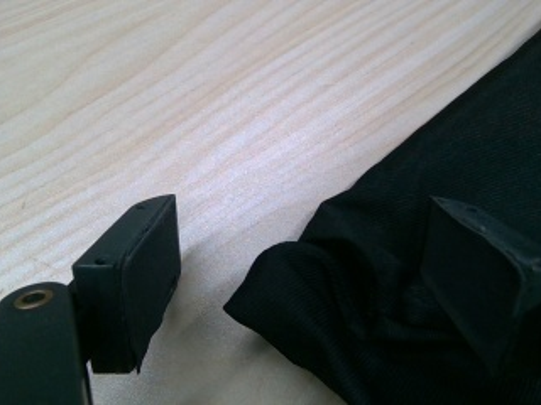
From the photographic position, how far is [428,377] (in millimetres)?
81

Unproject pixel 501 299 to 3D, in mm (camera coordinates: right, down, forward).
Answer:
(42, 18, 67)

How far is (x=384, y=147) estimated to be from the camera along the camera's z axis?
0.12m

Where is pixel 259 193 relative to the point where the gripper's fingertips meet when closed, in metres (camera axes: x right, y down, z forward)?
(-0.013, -0.010, 0.004)

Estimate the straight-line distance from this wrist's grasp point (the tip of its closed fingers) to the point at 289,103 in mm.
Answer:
51

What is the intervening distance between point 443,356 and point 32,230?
117mm

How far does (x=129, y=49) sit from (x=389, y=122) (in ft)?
0.36

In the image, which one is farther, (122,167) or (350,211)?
(122,167)

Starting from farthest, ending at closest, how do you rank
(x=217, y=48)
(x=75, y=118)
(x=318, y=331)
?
(x=217, y=48)
(x=75, y=118)
(x=318, y=331)

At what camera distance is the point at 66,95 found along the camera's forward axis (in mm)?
138

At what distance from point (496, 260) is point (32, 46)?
180mm

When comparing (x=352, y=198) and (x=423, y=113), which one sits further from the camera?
(x=423, y=113)

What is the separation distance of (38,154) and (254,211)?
0.08m

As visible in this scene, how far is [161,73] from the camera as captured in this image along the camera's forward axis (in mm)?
145

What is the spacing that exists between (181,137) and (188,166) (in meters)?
0.01

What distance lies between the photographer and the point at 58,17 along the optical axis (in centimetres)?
16.1

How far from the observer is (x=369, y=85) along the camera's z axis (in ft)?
0.47

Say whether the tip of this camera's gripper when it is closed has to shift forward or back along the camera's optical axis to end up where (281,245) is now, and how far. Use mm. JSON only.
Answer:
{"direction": "back", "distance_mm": 22}

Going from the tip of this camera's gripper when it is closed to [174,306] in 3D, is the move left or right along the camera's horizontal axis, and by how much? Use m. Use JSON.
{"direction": "left", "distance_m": 0.035}

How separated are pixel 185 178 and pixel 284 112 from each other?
44 millimetres

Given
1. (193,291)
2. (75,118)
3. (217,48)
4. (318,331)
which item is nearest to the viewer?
(318,331)

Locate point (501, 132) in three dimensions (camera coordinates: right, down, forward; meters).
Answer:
(0.075, -0.023, 0.119)

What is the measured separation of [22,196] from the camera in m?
0.12

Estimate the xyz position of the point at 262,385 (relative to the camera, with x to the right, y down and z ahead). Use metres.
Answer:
(-0.002, 0.045, 0.090)

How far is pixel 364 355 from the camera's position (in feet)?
0.28

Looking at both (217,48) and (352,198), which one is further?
(217,48)

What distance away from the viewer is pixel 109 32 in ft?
0.51
